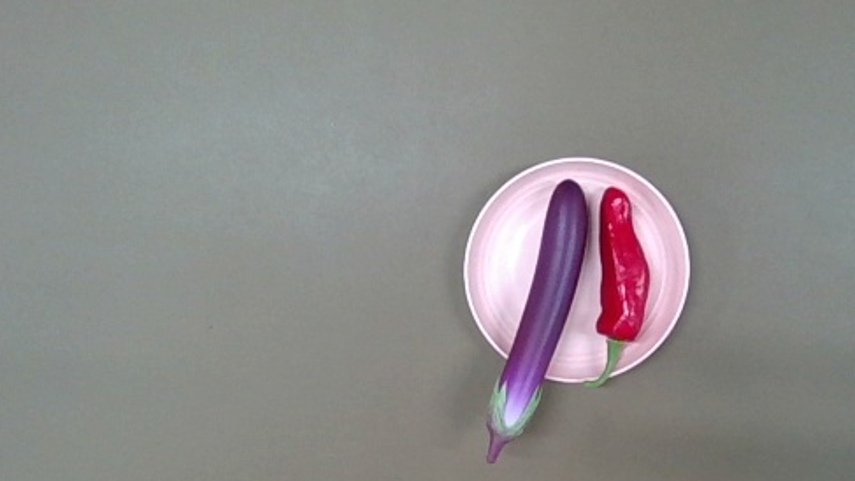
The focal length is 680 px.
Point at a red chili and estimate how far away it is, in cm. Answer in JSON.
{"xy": [624, 292], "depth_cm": 58.4}
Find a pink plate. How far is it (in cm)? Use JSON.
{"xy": [502, 244], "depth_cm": 61.7}
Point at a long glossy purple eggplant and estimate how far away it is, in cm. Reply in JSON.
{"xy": [515, 401], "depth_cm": 56.8}
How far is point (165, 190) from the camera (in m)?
0.634
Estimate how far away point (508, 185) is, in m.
0.594
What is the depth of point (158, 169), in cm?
63.2
